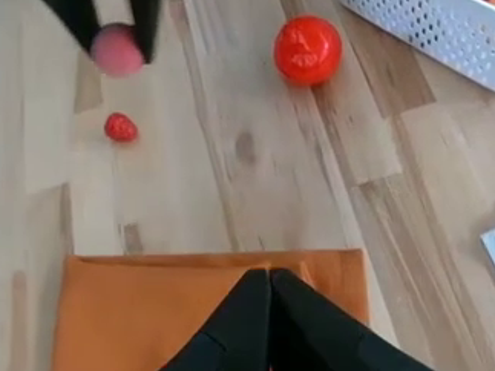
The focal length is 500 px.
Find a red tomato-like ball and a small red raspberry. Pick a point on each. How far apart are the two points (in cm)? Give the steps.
Red tomato-like ball: at (307, 51), depth ≈ 38.7 cm
Small red raspberry: at (121, 128), depth ≈ 42.4 cm
Offset in the image plane ≈ 16.2 cm
Depth offset = 42.4 − 38.7 = 3.7 cm
Straight-line distance = √(offset in the image plane² + depth offset²) = √(16.2² + 3.7²) = 16.6 cm
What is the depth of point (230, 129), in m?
0.42
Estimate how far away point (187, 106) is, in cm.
43.8
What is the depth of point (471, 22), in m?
0.33
